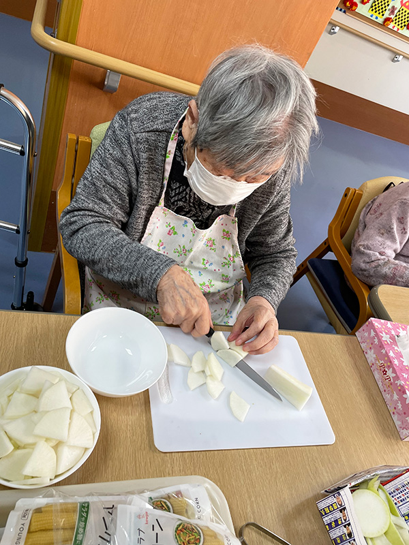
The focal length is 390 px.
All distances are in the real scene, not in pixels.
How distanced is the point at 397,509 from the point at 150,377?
0.53 m

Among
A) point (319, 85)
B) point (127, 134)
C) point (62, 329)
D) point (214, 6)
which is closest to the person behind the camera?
point (62, 329)

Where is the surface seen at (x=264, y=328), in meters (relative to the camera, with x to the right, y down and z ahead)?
(0.15, 0.14, 0.99)

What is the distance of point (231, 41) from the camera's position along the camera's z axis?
1564mm

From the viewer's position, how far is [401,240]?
1747mm

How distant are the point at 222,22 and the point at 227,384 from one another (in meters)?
1.36

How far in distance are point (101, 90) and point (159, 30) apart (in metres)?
0.32

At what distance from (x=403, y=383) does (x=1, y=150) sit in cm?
237

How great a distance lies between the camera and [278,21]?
5.12 feet

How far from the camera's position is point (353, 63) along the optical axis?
4.04 meters

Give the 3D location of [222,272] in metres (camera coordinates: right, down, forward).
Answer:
(0.06, 0.00, 1.24)

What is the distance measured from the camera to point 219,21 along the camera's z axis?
150cm

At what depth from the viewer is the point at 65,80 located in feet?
5.02

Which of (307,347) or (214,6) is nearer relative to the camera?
(307,347)

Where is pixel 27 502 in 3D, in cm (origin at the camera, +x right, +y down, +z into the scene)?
(-24, 31, 53)

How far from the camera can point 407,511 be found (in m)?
0.73

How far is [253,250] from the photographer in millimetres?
1321

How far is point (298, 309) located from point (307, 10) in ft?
5.06

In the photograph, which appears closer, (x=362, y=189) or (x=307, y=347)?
(x=307, y=347)

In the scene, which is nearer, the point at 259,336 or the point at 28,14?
the point at 259,336

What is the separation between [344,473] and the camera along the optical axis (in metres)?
0.82

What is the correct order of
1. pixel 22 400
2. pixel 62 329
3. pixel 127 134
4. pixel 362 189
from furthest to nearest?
pixel 362 189
pixel 127 134
pixel 62 329
pixel 22 400

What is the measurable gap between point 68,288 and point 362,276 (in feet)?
4.02
